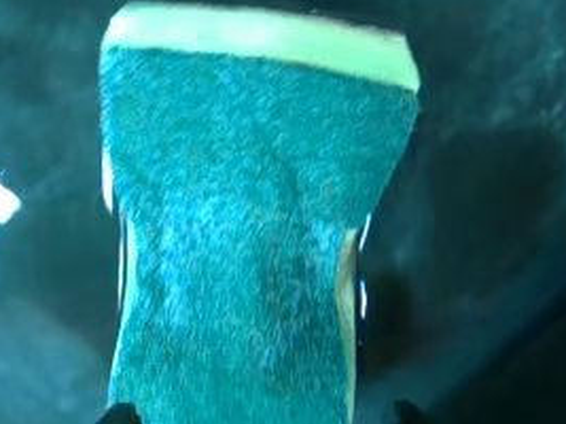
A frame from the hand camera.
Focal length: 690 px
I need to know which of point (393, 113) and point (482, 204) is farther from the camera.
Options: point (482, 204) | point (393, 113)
point (482, 204)
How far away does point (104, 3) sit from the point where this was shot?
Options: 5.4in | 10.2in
5.4in
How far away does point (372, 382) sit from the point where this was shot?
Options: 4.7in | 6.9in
6.9in
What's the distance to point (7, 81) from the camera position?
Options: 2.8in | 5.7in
5.7in
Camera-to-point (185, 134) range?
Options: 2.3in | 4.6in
4.6in
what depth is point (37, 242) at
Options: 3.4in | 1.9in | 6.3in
6.3in
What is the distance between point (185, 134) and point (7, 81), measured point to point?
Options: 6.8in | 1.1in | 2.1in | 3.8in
2.1in
